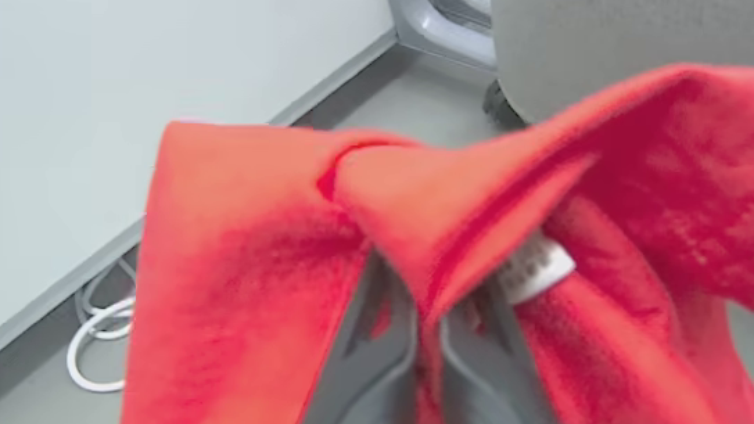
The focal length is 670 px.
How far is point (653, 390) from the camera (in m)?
0.09
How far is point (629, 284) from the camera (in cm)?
9.5
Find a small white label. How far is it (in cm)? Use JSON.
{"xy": [541, 262], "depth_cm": 9.1}
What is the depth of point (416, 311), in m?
0.08
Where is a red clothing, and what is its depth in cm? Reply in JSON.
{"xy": [684, 179], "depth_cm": 9.1}
